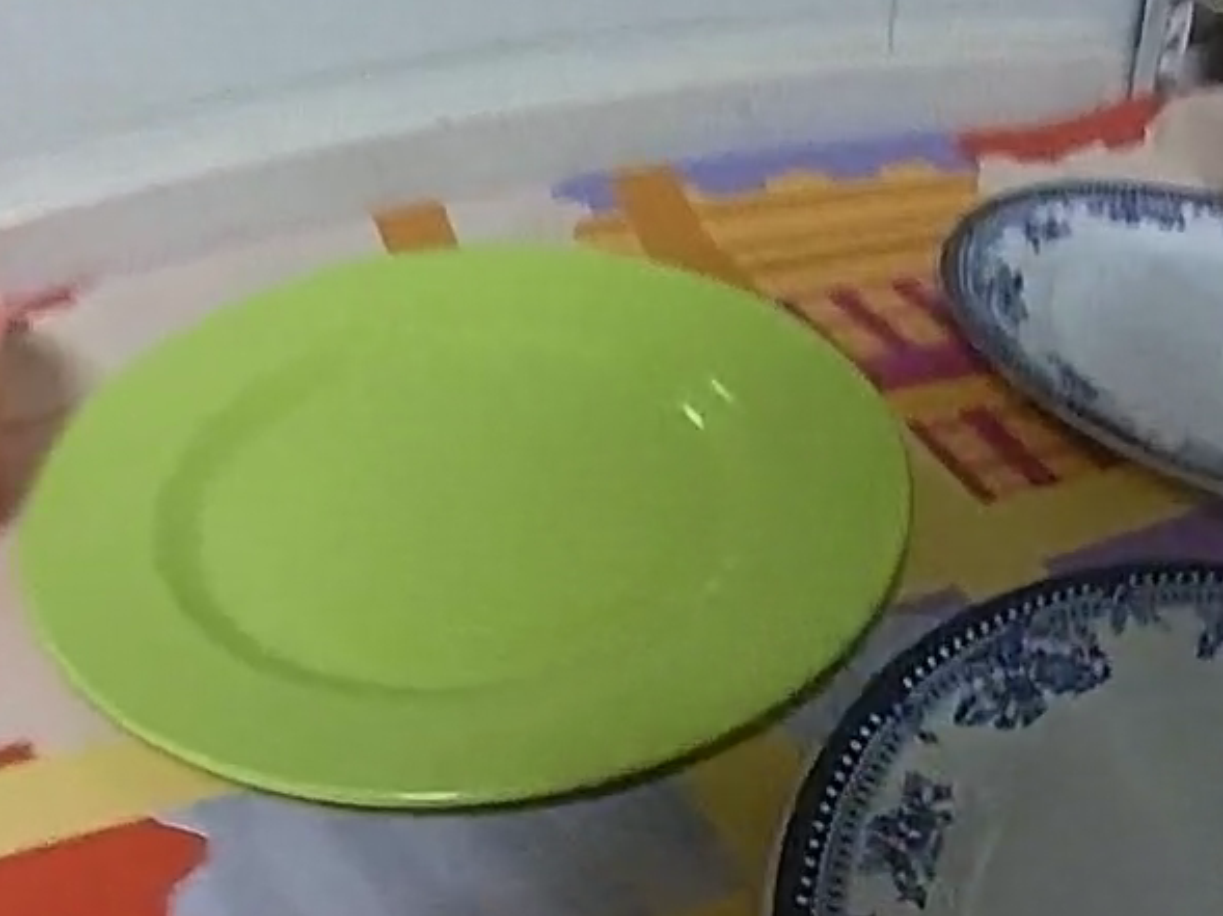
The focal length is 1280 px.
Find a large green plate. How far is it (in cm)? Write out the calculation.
Pixel: (443, 524)
Opposite edges: (20, 550), (908, 504)
Span in pixels = √((908 − 20)² + (550 − 504)²) = 889 px
True span ≈ 20.5 cm
Depth = focal length × true span ÷ span in pixels = 1280 × 20.5 ÷ 889 = 29.5 cm
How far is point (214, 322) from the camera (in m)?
0.348
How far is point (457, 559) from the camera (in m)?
0.295
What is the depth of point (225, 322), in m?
0.349
